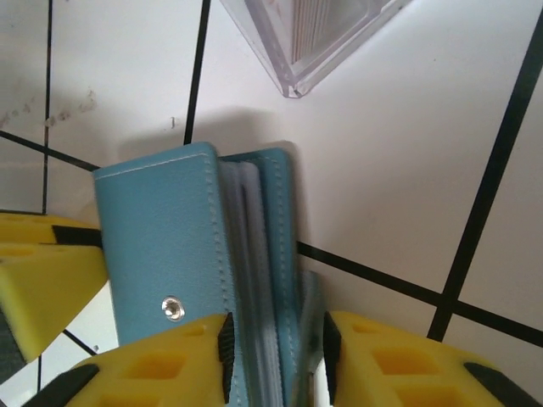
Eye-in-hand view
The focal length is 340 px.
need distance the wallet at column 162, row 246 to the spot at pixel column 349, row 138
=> ~6.9 centimeters.
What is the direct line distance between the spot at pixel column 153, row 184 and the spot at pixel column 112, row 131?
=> ~5.9 centimeters.
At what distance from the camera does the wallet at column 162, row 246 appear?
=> ~11.2 centimeters.
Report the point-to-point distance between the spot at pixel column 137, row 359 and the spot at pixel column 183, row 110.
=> ~9.1 centimeters.
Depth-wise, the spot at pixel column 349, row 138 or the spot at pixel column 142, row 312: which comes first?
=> The spot at pixel column 349, row 138.
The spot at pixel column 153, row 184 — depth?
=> ~11.0 centimeters.
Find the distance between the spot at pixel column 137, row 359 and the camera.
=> ~6.8 centimeters.
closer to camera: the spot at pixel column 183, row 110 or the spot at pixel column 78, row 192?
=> The spot at pixel column 183, row 110.
